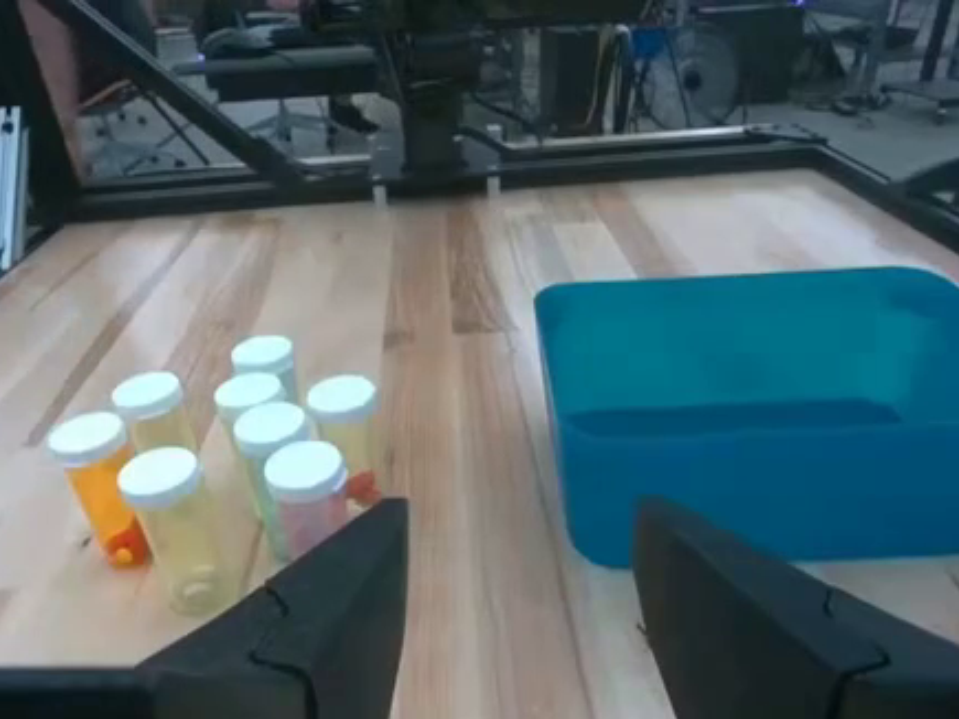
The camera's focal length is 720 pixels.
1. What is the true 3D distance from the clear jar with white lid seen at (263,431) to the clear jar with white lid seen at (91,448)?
2.5 in
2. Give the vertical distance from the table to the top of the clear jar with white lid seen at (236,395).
2.5 in
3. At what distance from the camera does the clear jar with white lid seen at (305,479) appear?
9.3 in
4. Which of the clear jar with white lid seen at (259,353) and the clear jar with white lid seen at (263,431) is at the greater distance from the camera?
the clear jar with white lid seen at (259,353)
